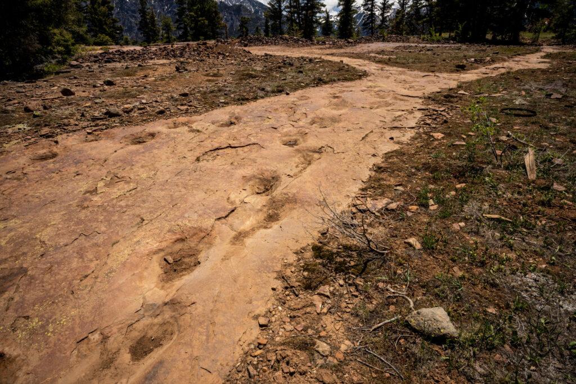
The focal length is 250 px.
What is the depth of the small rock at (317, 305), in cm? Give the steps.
Opposite edges: (314, 295), (320, 313)
Physical size ≈ 16.2 cm
Apparent size = √((320 - 314)² + (313 - 295)²) = 19 px
Distance from the camera = focal length · physical size / apparent size = 250 · 16.2 / 19 = 213.2 cm
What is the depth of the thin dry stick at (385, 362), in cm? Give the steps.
Opposite edges: (364, 348), (404, 378)
Physical size ≈ 35.1 cm
Apparent size = √((404 - 364)² + (378 - 348)²) = 50 px
Distance from the camera = focal length · physical size / apparent size = 250 · 35.1 / 50 = 175.5 cm
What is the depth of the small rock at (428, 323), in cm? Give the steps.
Opposite edges: (407, 321), (451, 321)
Physical size ≈ 33.8 cm
Apparent size = 451 - 407 = 44 px
Distance from the camera = focal length · physical size / apparent size = 250 · 33.8 / 44 = 192.0 cm
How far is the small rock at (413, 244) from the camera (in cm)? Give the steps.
Opposite edges: (405, 239), (421, 249)
Physical size ≈ 19.1 cm
Apparent size = √((421 - 405)² + (249 - 239)²) = 19 px
Distance from the camera = focal length · physical size / apparent size = 250 · 19.1 / 19 = 251.3 cm
